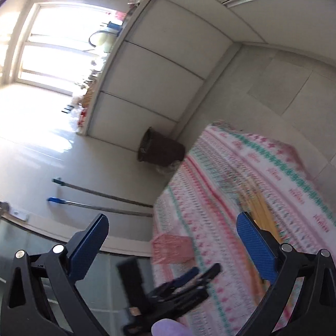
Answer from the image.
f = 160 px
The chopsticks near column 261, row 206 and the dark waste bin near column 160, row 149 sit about 838 millimeters from each other.
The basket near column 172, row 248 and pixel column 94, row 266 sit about 378 millimeters from each other.
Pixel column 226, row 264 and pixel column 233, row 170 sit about 224 millimeters from each other.
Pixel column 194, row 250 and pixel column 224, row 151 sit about 288 millimeters from each other.
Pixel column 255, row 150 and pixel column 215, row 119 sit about 671 millimeters from each other.
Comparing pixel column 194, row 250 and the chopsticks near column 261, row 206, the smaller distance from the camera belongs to the chopsticks near column 261, row 206.
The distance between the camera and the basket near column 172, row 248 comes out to 372 millimeters.
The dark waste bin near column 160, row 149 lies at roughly 1050 millimeters from the camera.
